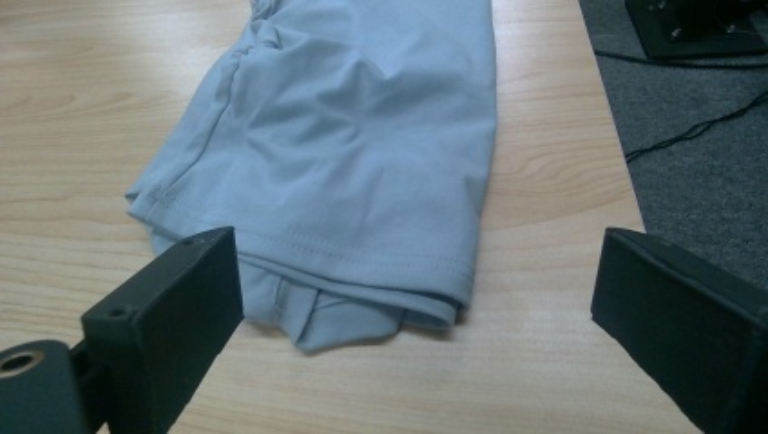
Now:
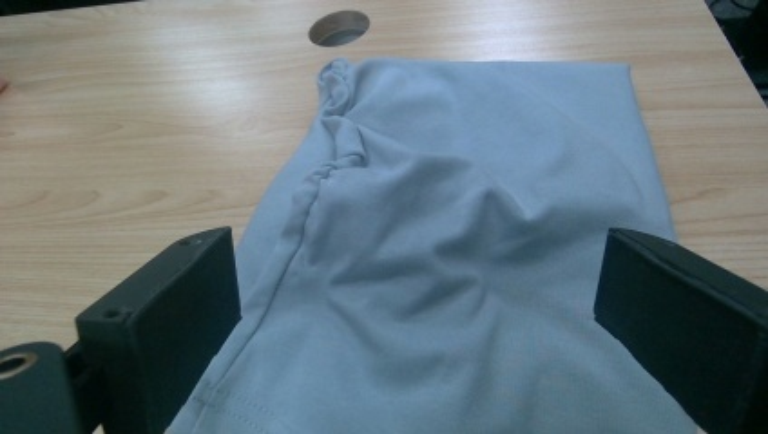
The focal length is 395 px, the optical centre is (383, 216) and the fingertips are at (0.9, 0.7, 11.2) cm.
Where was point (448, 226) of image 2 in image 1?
[330, 83]
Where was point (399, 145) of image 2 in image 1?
[300, 33]
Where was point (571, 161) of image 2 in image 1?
[425, 46]
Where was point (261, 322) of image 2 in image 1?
[200, 156]
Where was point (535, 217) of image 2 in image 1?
[390, 77]
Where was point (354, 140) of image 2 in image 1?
[270, 33]
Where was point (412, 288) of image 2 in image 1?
[302, 123]
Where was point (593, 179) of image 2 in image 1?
[437, 56]
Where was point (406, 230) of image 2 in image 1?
[299, 85]
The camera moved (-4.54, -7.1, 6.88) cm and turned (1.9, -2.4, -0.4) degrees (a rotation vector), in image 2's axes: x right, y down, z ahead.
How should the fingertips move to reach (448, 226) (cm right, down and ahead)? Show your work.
Match in image 1: (330, 83)
Lens distortion: small
Corrected for the turn = (330, 83) rotated by (-1.9, 2.4, 0.4) degrees = (348, 98)
Parallax in y = 98 - 226 = -128 px
Pixels from centre = 98 - 216 = -118 px
Depth = (focal length × move down - pixels from centre × move ahead) / parallax = (395 × (-7.1) - (-118) × 6.88) / (-128) = (-2804.5 - (-811.84)) / (-128) = -1992.66 / (-128) = 15.6 cm
Right of the camera = (x - centre x) × depth / focal length = (448 - 383) × 15.6 / 395 = 2.6 cm
Down from the camera = (y - centre y) × depth / focal length = (226 - 216) × 15.6 / 395 = 0.4 cm
From the fingertips = (right, down, depth) - fingertips = (2.6, 0.4, 15.6) - (0.9, 0.7, 11.2) = (1.7, -0.3, 4.4) cm
Between the fingers? no
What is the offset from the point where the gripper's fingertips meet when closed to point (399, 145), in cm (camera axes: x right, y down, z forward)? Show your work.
Match in image 1: (300, 33)
Lens distortion: small
Corrected for the turn = (300, 33) rotated by (-1.9, 2.4, 0.4) degrees = (319, 50)
Parallax in y = 50 - 145 = -95 px
Pixels from centre = 50 - 216 = -166 px
Depth = (focal length × move down - pixels from centre × move ahead) / parallax = (395 × (-7.1) - (-166) × 6.88) / (-95) = (-2804.5 - (-1142.08)) / (-95) = -1662.42 / (-95) = 17.5 cm
Right of the camera = (x - centre x) × depth / focal length = (399 - 383) × 17.5 / 395 = 0.7 cm
Down from the camera = (y - centre y) × depth / focal length = (145 - 216) × 17.5 / 395 = -3.1 cm
From the fingertips = (right, down, depth) - fingertips = (0.7, -3.1, 17.5) - (0.9, 0.7, 11.2) = (-0.2, -3.8, 6.3) cm
Between the fingers? no
